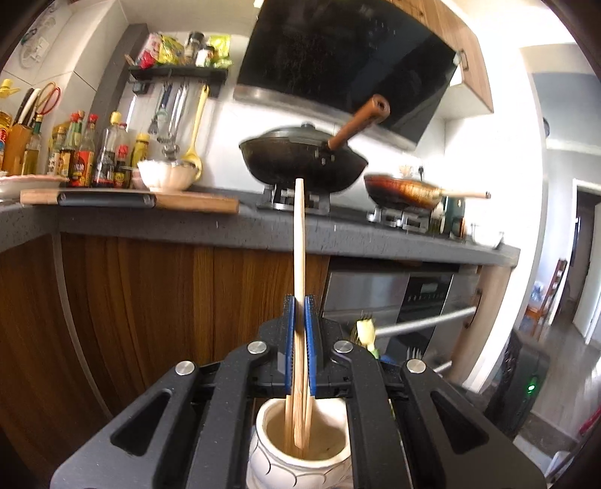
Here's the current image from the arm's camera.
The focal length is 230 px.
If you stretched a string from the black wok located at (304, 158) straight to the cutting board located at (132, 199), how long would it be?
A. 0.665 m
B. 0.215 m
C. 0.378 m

C.

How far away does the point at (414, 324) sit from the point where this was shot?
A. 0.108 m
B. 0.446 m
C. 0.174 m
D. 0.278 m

B.

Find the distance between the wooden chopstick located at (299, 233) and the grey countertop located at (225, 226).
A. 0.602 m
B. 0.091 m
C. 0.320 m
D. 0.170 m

D.

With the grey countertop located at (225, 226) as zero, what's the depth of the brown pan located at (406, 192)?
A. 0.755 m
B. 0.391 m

B.

